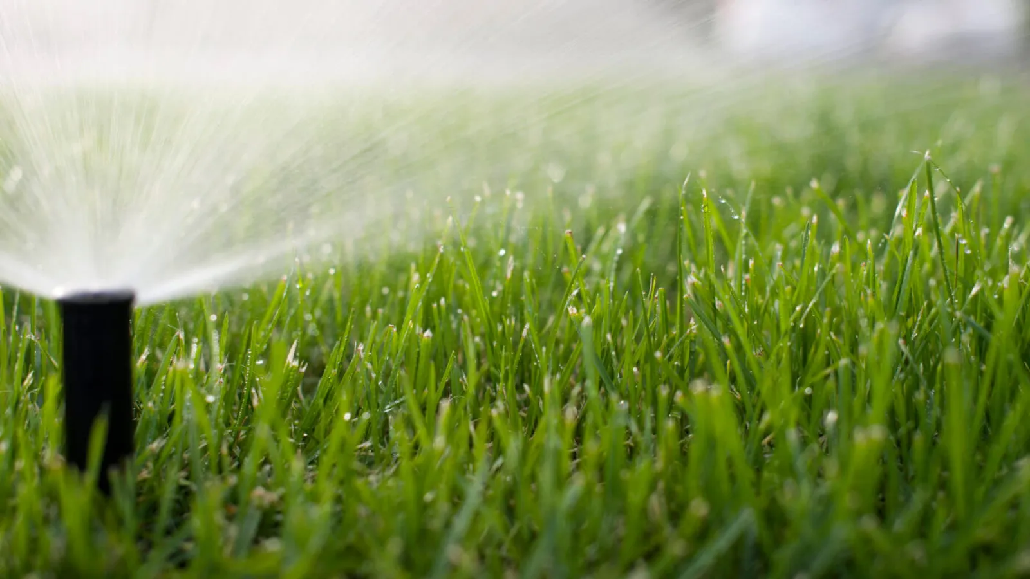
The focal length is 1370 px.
the point at x=109, y=397 further than 8 inches from cam
Options: No | Yes

Yes

The sprinkler nozzle located at x=99, y=376 — depth?
Options: 15.8 inches | 8.9 inches

15.8 inches

Along the viewing direction, how far away is the point at x=83, y=388?
Options: 15.8 inches | 27.5 inches

15.8 inches

Quick one: depth of the point at x=152, y=468?
Options: 36.2 inches | 17.2 inches | 8.2 inches

17.2 inches

I want to know how far the point at x=148, y=466 is from the camera.
Options: 17.3 inches | 11.9 inches | 36.4 inches | 25.1 inches

17.3 inches

Say how far the sprinkler nozzle located at x=99, y=376 is from the point at x=109, y=397.

0.3 inches

